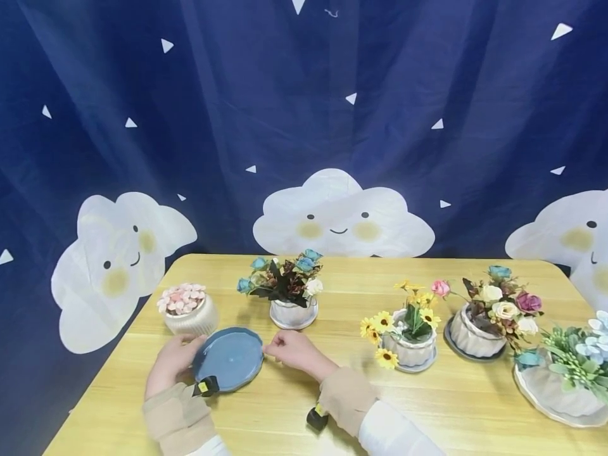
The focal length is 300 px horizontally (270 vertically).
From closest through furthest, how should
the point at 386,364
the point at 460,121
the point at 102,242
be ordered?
the point at 386,364
the point at 460,121
the point at 102,242

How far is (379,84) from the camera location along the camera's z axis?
1.717 feet

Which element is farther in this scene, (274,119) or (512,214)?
(512,214)

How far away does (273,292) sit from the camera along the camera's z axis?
1.892 ft

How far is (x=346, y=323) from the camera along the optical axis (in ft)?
2.071

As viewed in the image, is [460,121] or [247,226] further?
[247,226]

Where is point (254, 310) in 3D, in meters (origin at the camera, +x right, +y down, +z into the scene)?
(-0.114, 0.211, 0.687)

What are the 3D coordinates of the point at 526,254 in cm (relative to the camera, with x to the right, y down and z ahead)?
(55.2, 7.4, 71.4)

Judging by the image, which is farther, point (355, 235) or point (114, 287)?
point (355, 235)

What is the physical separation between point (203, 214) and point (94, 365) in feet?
1.340

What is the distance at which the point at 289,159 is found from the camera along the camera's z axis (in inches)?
24.95

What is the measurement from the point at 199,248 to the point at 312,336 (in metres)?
0.443

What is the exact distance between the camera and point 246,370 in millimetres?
564

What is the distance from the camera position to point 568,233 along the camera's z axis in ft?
2.134

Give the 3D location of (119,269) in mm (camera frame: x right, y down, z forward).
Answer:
(-387, 98, 640)

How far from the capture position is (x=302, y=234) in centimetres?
77.2

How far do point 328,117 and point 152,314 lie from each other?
0.619m

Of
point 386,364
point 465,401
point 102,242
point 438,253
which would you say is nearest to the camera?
point 386,364

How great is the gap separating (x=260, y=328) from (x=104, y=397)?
30.1 centimetres

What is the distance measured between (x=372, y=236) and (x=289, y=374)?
399 mm

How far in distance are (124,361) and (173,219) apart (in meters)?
0.396

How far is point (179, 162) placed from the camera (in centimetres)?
68.4

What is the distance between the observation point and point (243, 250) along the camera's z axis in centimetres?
84.3
